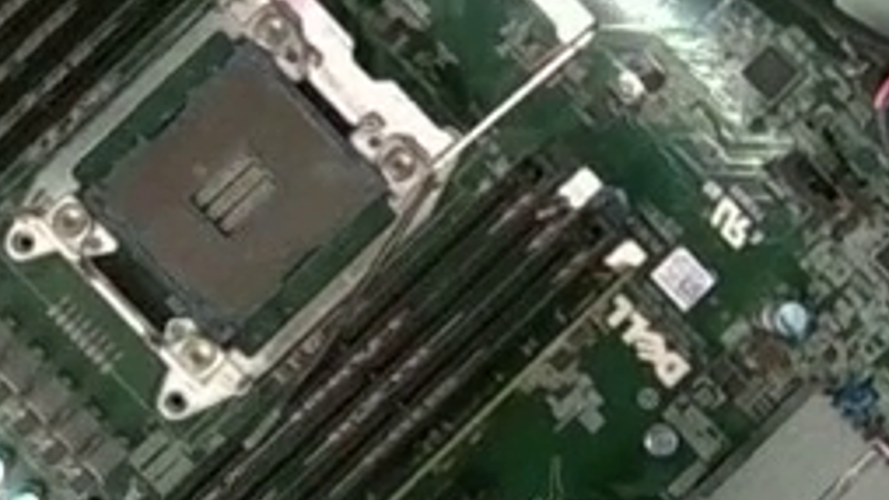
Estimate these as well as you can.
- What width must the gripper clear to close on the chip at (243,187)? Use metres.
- Maybe 0.059 metres.
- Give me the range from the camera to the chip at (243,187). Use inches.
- Somewhere near 13.8 inches.
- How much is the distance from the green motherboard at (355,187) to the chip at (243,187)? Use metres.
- I'd say 0.028 metres.
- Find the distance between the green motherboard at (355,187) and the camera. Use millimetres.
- Its depth is about 349 millimetres.
